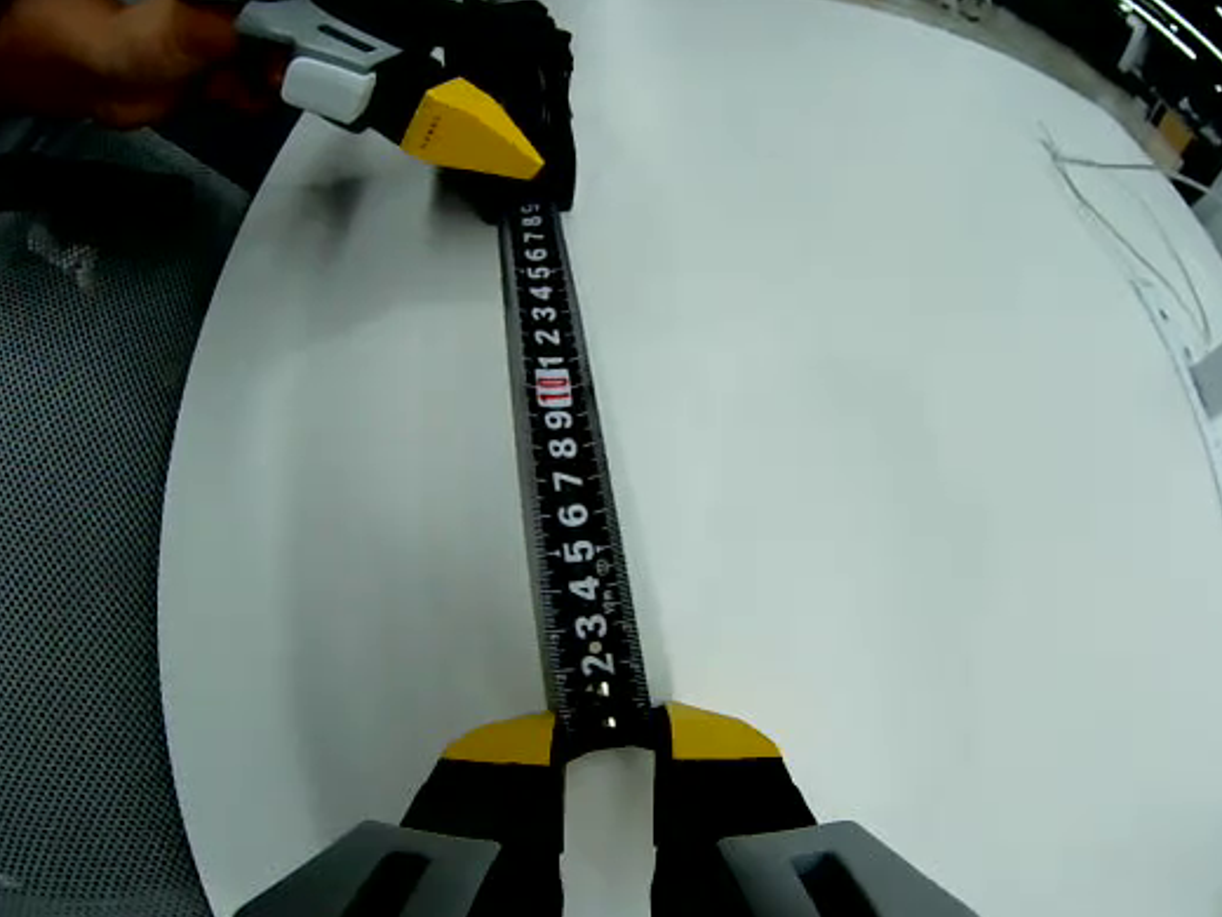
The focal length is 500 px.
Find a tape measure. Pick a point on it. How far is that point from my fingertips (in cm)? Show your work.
Where the fingertips would meet: pixel (628, 689), depth ~ 12.5 cm
Tape measure: pixel (583, 591), depth ~ 11.5 cm
Ahead = object depth - fingertip depth = 11.5 - 12.5 = -1.0 cm
Right of the fingertips ~ -1.1 cm
Down from the fingertips ~ -3.1 cm
Distance = sqrt(ahead**2 + right**2 + down**2) = sqrt((-1.0)**2 + (-1.1)**2 + (-3.1)**2) = 3.4 cm
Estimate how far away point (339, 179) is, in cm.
21.7
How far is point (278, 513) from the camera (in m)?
0.147
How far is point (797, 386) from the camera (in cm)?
15.5
